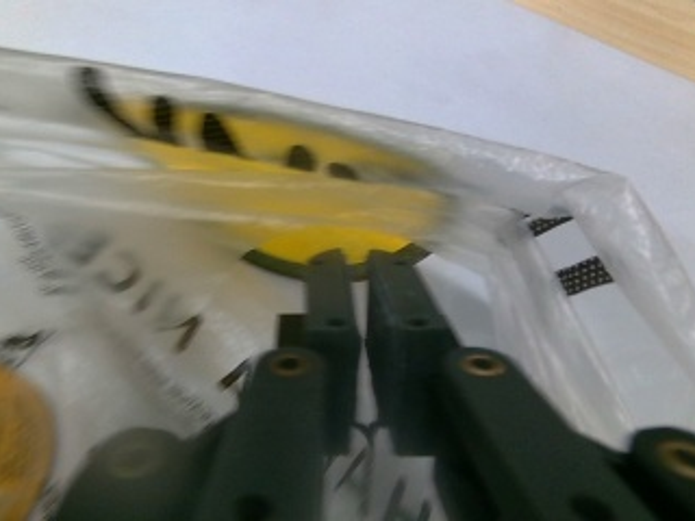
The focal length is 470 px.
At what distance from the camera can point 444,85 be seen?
0.188m

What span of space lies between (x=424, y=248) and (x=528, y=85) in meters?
0.080

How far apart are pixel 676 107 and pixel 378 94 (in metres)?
0.107

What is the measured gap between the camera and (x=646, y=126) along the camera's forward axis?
17.5 cm

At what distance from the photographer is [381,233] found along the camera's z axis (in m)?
0.162

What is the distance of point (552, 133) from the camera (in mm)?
175

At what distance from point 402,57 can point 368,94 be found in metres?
0.024

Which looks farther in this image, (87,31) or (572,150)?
(87,31)

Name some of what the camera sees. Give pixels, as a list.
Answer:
- printed film (183, 207)

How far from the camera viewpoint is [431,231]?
15.9 centimetres

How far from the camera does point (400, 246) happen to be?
162 mm

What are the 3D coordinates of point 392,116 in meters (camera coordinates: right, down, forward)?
(0.017, -0.056, 0.184)

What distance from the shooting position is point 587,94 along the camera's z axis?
0.182 m

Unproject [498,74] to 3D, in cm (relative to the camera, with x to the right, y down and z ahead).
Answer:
(5.9, -7.3, 18.9)

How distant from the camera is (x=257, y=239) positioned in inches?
6.34

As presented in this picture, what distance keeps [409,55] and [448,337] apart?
15.4cm

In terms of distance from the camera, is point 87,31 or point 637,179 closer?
point 637,179

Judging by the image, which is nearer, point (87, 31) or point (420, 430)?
point (420, 430)
